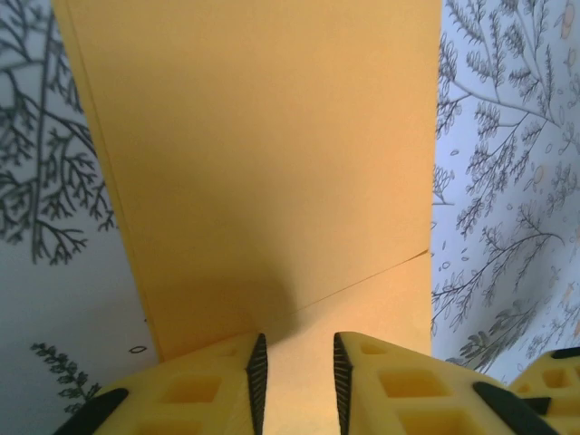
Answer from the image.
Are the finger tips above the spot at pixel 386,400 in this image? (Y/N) Y
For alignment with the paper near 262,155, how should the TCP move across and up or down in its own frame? left 0.9cm, up 4.9cm
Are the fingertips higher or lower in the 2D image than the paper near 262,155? lower
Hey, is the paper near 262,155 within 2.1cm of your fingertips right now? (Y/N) N
